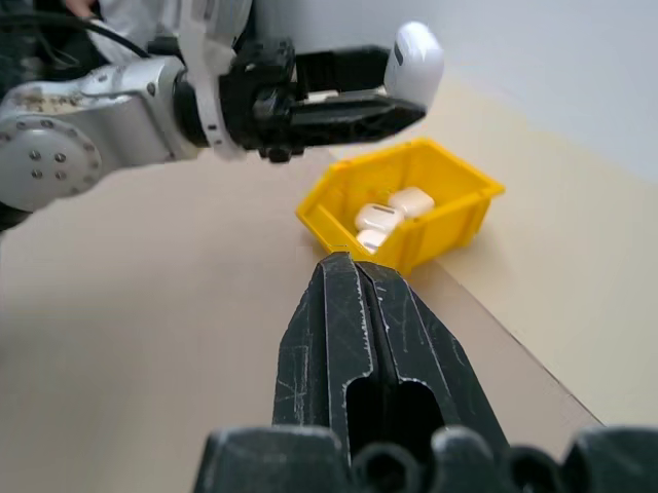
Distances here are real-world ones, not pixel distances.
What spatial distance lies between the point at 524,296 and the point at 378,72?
0.260 meters

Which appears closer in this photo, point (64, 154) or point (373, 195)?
point (64, 154)

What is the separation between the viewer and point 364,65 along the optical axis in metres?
0.252

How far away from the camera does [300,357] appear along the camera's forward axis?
0.063 meters

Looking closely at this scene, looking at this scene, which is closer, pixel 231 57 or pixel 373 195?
pixel 231 57

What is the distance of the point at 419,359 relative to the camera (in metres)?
0.062

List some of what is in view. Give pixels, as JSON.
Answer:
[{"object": "yellow bin", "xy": [411, 211]}]

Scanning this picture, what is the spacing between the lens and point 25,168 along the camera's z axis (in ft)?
0.747

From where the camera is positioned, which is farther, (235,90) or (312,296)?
(235,90)

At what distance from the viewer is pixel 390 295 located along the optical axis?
0.242 ft

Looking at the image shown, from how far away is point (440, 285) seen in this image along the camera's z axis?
1.256ft

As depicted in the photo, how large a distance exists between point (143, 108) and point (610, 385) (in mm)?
396

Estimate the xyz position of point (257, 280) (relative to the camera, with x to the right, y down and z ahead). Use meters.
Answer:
(-0.057, 0.032, 0.363)

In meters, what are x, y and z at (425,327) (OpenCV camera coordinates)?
(0.017, 0.014, 0.067)

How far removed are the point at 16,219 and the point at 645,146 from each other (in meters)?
0.710

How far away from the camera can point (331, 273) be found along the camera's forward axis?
0.079m

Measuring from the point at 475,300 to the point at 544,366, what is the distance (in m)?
0.077

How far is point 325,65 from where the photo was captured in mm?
256
